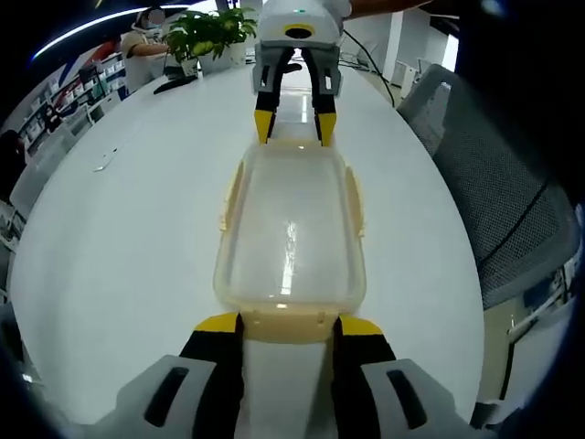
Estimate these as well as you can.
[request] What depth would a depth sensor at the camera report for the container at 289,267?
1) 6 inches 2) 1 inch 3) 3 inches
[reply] 1)
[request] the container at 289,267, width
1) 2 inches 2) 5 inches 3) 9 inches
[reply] 2)
